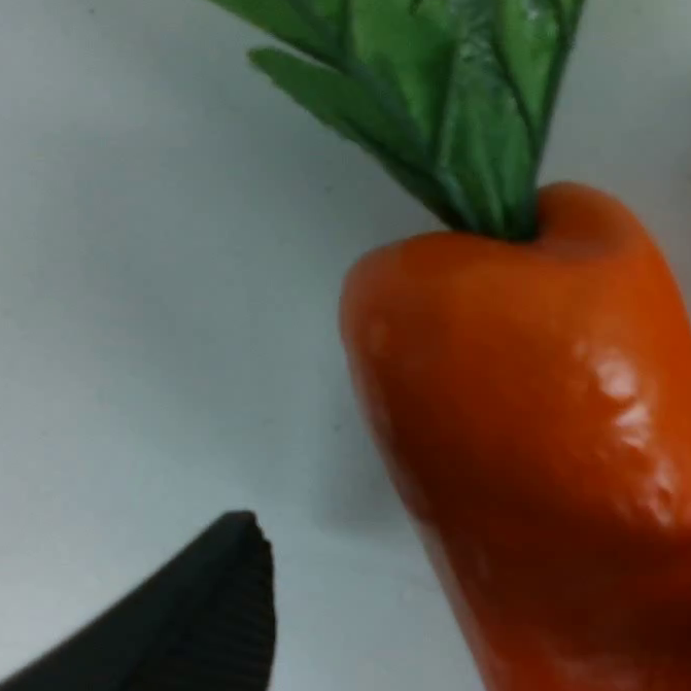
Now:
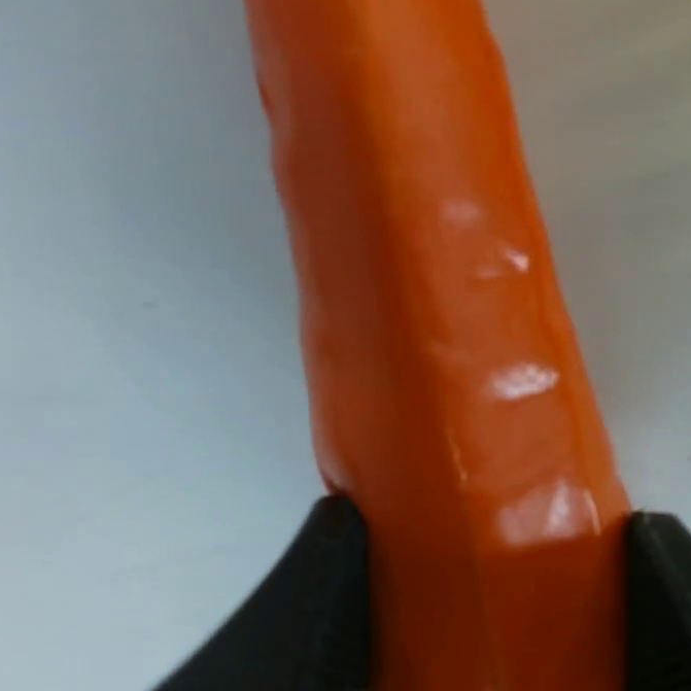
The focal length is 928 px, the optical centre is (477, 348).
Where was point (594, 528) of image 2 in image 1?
moved
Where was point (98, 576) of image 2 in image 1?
out of view
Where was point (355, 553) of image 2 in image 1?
on the gripper
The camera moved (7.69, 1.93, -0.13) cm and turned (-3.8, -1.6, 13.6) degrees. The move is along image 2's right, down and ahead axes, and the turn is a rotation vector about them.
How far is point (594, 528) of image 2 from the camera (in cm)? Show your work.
In image 1: it moved, so can't triangulate
Estimated depth ≈ 10.5 cm
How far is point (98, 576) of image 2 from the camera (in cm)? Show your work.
In image 1: out of view, so can't triangulate
Estimated depth ≈ 15.3 cm
